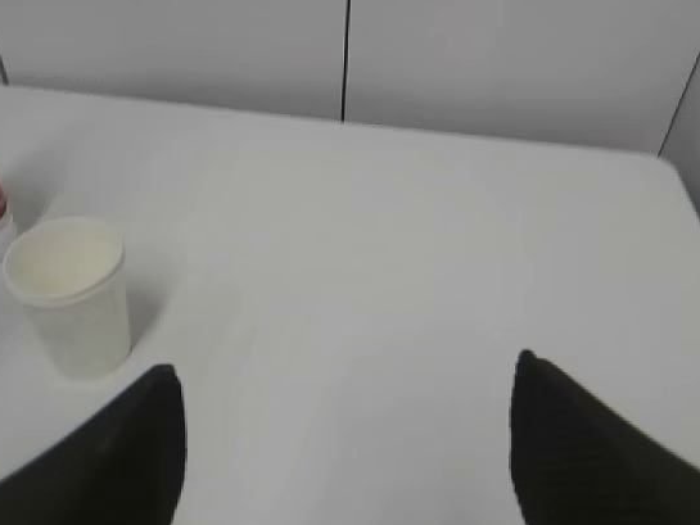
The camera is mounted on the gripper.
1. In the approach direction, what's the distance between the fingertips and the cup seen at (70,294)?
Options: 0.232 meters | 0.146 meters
0.232 meters
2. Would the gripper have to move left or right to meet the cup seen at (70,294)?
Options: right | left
left
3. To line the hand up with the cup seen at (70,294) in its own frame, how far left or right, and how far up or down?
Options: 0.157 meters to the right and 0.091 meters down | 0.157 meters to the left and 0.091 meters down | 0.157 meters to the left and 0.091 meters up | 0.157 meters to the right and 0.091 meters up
0.157 meters to the left and 0.091 meters down
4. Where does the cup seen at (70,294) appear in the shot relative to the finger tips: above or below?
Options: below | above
above
